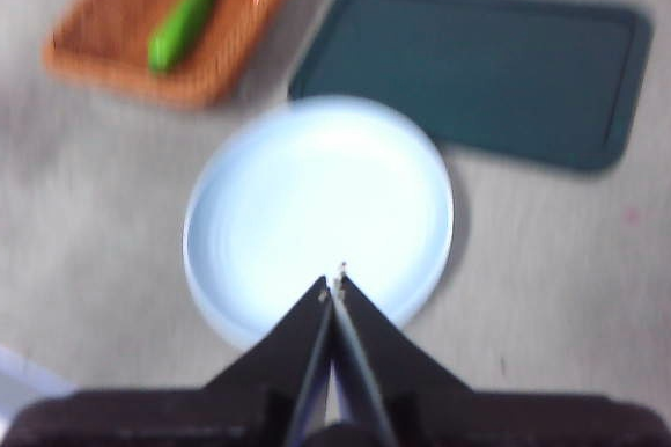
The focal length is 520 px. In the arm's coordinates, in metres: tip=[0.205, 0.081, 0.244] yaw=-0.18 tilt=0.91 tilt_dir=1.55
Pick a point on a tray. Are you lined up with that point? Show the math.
Tray: pixel (474, 68)
Where the gripper would land if it went straight down: (404, 425)
Offset right in the image ≈ 0.074 m
Offset up in the image ≈ 0.264 m
Image right, in the arm's axes = (cos(yaw), sin(yaw)) = (cos(-0.18), sin(-0.18)) = (0.984, -0.179)
Image up, in the arm's axes = (-sin(yaw), cos(yaw)) = (0.179, 0.984)
Move = offset right × image right + offset up × image up = 0.074 × (0.984, -0.179) + 0.264 × (0.179, 0.984) = (0.120, 0.247) m
Target = tip + move = (0.205, 0.081) + (0.120, 0.247) = (0.325, 0.328) m
Distance to move = √(0.120² + 0.247²) = 0.275 m
Lined up (within 0.02 m)? 0.275 ≥ 0.02, so no
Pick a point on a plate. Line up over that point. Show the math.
Plate: pixel (312, 202)
Where the gripper would land if it went straight down: (404, 425)
Offset right in the image ≈ -0.062 m
Offset up in the image ≈ 0.161 m
Image right, in the arm's axes = (cos(yaw), sin(yaw)) = (cos(-0.18), sin(-0.18)) = (0.984, -0.179)
Image up, in the arm's axes = (-sin(yaw), cos(yaw)) = (0.179, 0.984)
Move = offset right × image right + offset up × image up = -0.062 × (0.984, -0.179) + 0.161 × (0.179, 0.984) = (-0.032, 0.170) m
Target = tip + move = (0.205, 0.081) + (-0.032, 0.170) = (0.173, 0.251) m
Distance to move = √((-0.032)² + 0.170²) = 0.173 m
Lined up already (within 0.02 m)? 0.173 ≥ 0.02, so no
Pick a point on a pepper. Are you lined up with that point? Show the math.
Pepper: pixel (183, 16)
Where the gripper would land if it went straight down: (404, 425)
Offset right in the image ≈ -0.180 m
Offset up in the image ≈ 0.341 m
Image right, in the arm's axes = (cos(yaw), sin(yaw)) = (cos(-0.18), sin(-0.18)) = (0.984, -0.179)
Image up, in the arm's axes = (-sin(yaw), cos(yaw)) = (0.179, 0.984)
Move = offset right × image right + offset up × image up = -0.180 × (0.984, -0.179) + 0.341 × (0.179, 0.984) = (-0.116, 0.368) m
Target = tip + move = (0.205, 0.081) + (-0.116, 0.368) = (0.089, 0.449) m
Distance to move = √((-0.116)² + 0.368²) = 0.386 m
Lined up (within 0.02 m)? 0.386 ≥ 0.02, so no
